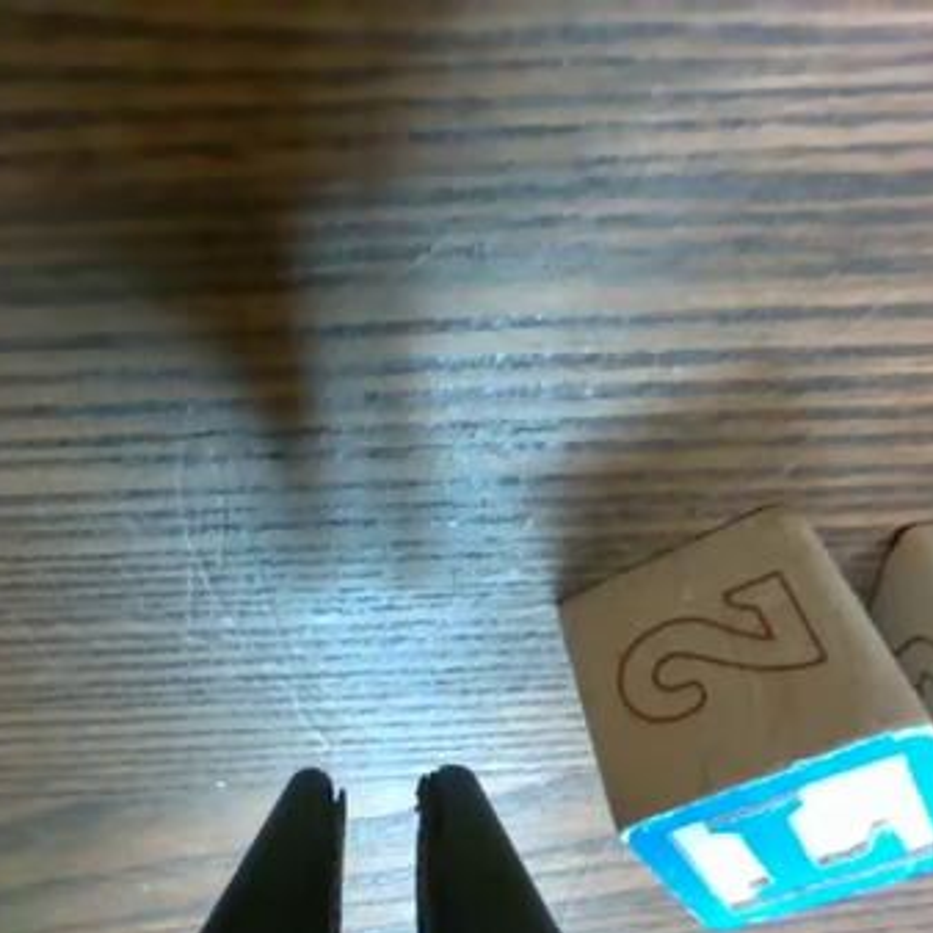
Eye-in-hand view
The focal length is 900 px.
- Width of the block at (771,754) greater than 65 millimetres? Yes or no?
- No.
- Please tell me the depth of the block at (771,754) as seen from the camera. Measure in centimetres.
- 8.2 centimetres.
